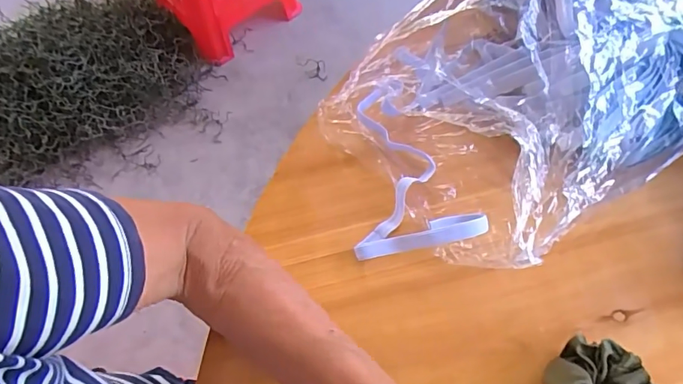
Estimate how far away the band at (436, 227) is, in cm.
38.6
